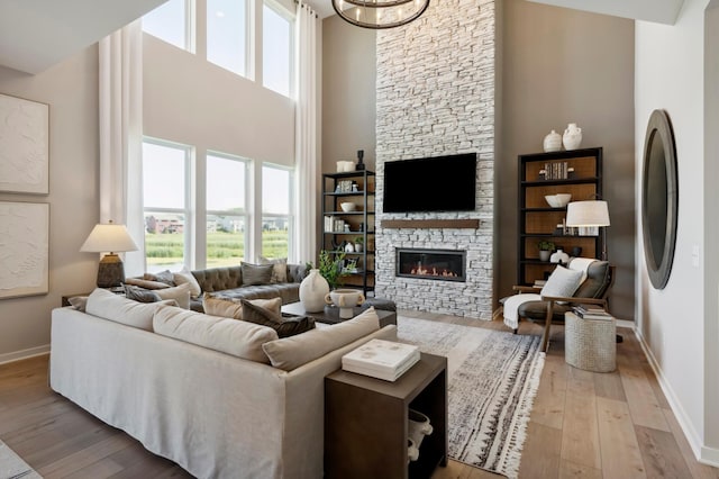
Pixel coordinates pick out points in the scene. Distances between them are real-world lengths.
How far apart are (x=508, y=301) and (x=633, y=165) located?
2501 millimetres

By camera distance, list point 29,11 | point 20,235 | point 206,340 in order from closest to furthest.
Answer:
point 206,340
point 29,11
point 20,235

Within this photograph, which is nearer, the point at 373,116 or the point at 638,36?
the point at 638,36

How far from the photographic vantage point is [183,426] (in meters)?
1.79

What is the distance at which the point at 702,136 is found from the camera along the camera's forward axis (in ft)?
6.66

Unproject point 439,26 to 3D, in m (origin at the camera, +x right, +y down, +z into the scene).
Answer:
(1.22, -3.23, 5.61)

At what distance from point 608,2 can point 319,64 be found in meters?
5.89

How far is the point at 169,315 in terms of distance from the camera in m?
2.04

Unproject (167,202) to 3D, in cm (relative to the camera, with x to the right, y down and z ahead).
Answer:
(-257, -49, 496)

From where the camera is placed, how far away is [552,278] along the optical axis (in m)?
4.11

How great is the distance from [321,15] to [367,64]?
1496 millimetres

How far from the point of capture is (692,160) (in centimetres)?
221

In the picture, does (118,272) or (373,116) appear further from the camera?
(373,116)

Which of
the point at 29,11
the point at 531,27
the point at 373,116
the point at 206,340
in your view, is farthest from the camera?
the point at 373,116

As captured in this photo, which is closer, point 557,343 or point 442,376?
point 442,376

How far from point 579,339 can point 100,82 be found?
18.1ft

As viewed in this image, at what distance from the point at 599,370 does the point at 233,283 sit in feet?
14.4

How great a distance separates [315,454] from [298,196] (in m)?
5.59

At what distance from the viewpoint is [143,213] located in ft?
14.9

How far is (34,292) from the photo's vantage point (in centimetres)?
365

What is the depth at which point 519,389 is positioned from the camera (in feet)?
9.45

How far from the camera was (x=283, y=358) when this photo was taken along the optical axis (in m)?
1.55

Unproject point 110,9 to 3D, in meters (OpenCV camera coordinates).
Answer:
(-1.70, -1.57, 2.53)
